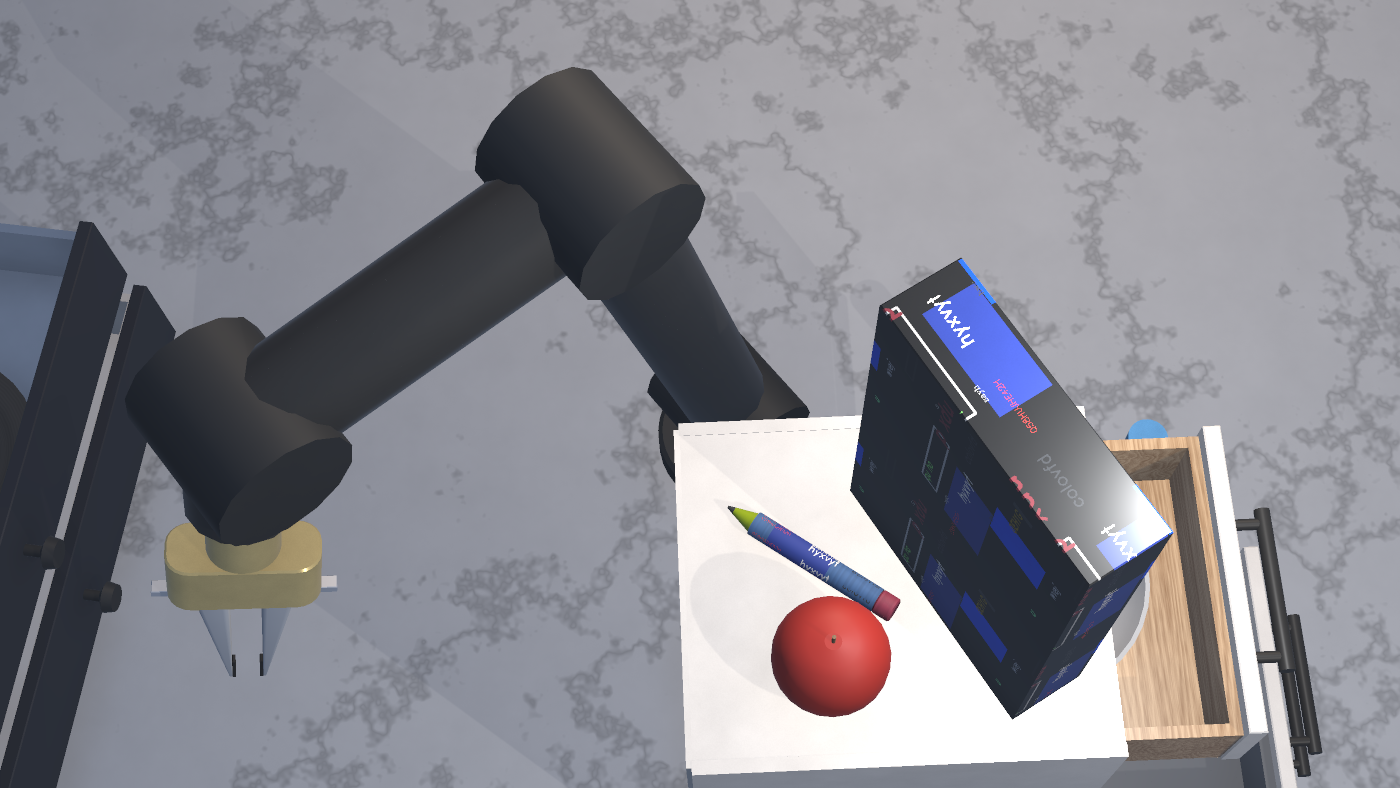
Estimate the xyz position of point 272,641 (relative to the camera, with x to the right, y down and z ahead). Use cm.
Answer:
(-30.6, 17.7, 136.3)

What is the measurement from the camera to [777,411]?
162.7 cm

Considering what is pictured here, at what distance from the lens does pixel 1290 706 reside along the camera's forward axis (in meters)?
1.613

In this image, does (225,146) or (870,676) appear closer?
(870,676)

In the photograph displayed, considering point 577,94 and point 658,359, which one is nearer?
point 577,94

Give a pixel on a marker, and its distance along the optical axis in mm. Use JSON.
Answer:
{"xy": [818, 563], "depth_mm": 1225}

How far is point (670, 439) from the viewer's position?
173.8 cm

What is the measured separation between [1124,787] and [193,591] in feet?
2.474

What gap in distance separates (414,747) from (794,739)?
1.870 feet

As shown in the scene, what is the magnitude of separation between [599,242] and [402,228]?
30.89 inches

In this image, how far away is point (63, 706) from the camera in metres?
1.636

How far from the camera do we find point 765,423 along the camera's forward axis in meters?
1.280

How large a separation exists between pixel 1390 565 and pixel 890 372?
2.836ft

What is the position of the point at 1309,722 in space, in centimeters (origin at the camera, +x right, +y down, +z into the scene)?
(48.5, 26.1, 151.5)

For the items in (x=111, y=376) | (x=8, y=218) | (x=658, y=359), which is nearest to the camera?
(x=658, y=359)

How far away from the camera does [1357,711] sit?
1664mm

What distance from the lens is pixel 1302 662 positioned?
153.3 cm

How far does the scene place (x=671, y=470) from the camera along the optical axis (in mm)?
1733
